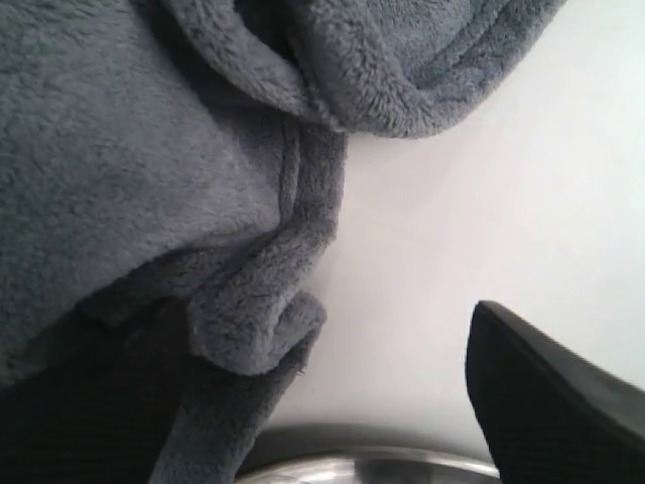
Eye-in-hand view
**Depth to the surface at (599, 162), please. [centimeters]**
16.9 centimeters

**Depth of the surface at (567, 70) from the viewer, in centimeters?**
16.6 centimeters

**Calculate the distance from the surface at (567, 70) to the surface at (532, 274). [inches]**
2.8 inches

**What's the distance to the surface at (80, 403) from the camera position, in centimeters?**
7.1 centimeters

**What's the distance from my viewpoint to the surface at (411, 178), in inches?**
6.9 inches

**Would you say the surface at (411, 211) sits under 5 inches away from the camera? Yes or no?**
No

